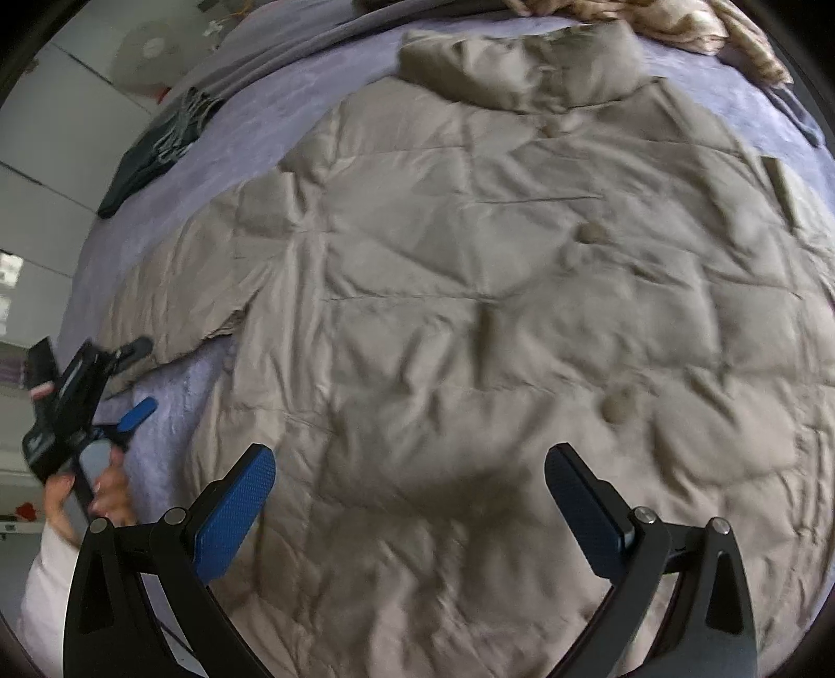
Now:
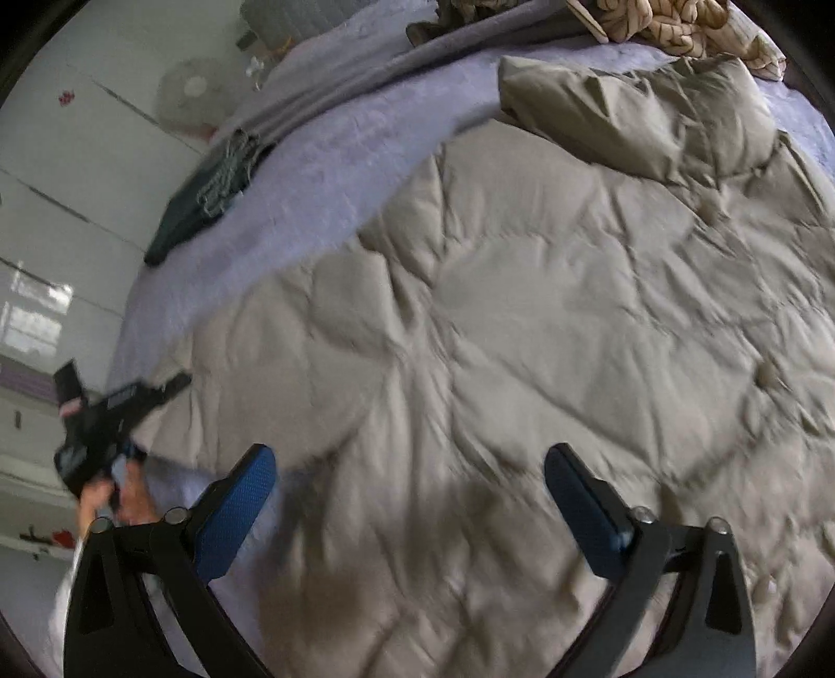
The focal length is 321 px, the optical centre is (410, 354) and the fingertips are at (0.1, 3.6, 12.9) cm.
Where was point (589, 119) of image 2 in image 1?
[450, 70]
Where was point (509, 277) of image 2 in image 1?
[374, 177]
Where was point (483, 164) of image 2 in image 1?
[369, 106]
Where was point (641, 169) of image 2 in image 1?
[492, 103]
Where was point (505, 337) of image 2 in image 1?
[366, 213]
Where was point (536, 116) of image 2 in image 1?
[416, 71]
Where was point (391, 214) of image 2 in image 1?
[302, 145]
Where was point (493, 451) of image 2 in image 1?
[351, 282]
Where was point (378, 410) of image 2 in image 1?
[278, 267]
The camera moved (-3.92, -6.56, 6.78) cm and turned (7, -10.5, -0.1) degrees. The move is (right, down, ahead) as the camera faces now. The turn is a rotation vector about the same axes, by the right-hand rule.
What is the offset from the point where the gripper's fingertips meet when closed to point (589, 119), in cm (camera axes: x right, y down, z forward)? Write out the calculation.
Same point in image 1: (450, 70)
Lens distortion: too large to triangulate
Estimated depth ~ 13.0 cm
Right of the camera ~ 10.8 cm
Down from the camera ~ -14.2 cm
From the fingertips = (right, down, depth) - fingertips = (10.8, -14.2, 13.0) - (0.1, 3.6, 12.9) = (10.7, -17.8, 0.1) cm
Between the fingers? no
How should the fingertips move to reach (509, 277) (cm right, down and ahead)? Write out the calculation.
Same point in image 1: (374, 177)
Lens distortion: too large to triangulate
Estimated depth ~ 16.2 cm
Right of the camera ~ 5.3 cm
Down from the camera ~ -4.2 cm
From the fingertips = (right, down, depth) - fingertips = (5.3, -4.2, 16.2) - (0.1, 3.6, 12.9) = (5.2, -7.8, 3.3) cm
Between the fingers? no
